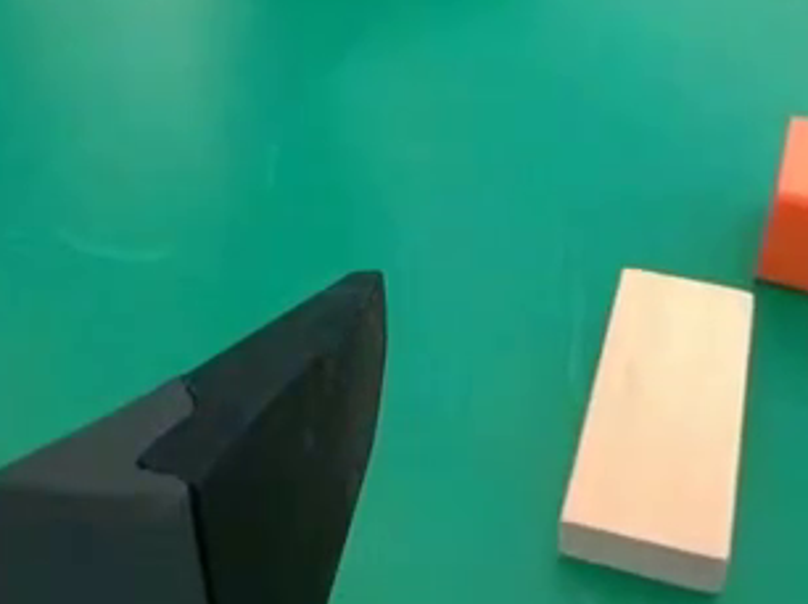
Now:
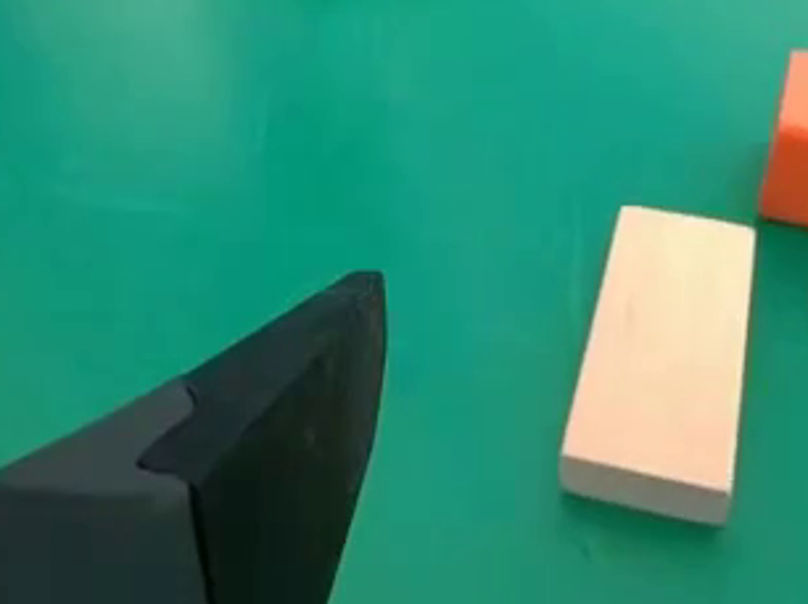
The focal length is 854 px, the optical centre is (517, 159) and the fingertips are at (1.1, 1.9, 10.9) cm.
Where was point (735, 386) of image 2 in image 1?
[732, 453]
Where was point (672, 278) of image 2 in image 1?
[672, 342]
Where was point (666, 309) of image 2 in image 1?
[666, 374]
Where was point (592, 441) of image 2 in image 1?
[592, 509]
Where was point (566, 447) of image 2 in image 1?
[566, 512]
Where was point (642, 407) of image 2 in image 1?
[642, 475]
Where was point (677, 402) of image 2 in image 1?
[675, 469]
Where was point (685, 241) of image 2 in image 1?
[685, 304]
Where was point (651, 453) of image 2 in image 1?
[649, 520]
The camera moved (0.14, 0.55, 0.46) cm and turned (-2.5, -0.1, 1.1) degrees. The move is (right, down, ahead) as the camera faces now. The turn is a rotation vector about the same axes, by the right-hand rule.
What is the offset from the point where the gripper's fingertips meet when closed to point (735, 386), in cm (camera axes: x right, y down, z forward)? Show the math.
Same point in image 1: (732, 453)
Lens distortion: small
Corrected for the turn = (732, 453) rotated by (2.5, 0.1, -1.1) degrees = (736, 408)
Parallax in y = 408 − 386 = 22 px
Pixels from centre = 408 − 159 = 249 px
Depth = (focal length × move down − pixels from centre × move ahead) ÷ parallax = (854 × 0.55 − 249 × 0.46) ÷ 22 = (469.7 − 114.54) ÷ 22 = 355.16 ÷ 22 = 16.1 cm
Right of the camera = (x − centre x) × depth ÷ focal length = (735 − 517) × 16.1 ÷ 854 = 4.1 cm
Down from the camera = (y − centre y) × depth ÷ focal length = (386 − 159) × 16.1 ÷ 854 = 4.3 cm
From the fingertips = (right, down, depth) − fingertips = (4.1, 4.3, 16.1) − (1.1, 1.9, 10.9) = (3.0, 2.4, 5.2) cm
Between the fingers? no
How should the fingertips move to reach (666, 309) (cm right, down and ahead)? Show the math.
Same point in image 1: (666, 374)
Lens distortion: small
Corrected for the turn = (666, 374) rotated by (2.5, 0.1, -1.1) degrees = (670, 332)
Parallax in y = 332 − 309 = 23 px
Pixels from centre = 332 − 159 = 173 px
Depth = (focal length × move down − pixels from centre × move ahead) ÷ parallax = (854 × 0.55 − 173 × 0.46) ÷ 23 = (469.7 − 79.58) ÷ 23 = 390.12 ÷ 23 = 17.0 cm
Right of the camera = (x − centre x) × depth ÷ focal length = (666 − 517) × 17.0 ÷ 854 = 3.0 cm
Down from the camera = (y − centre y) × depth ÷ focal length = (309 − 159) × 17.0 ÷ 854 = 3.0 cm
From the fingertips = (right, down, depth) − fingertips = (3.0, 3.0, 17.0) − (1.1, 1.9, 10.9) = (1.9, 1.1, 6.1) cm
Between the fingers? no
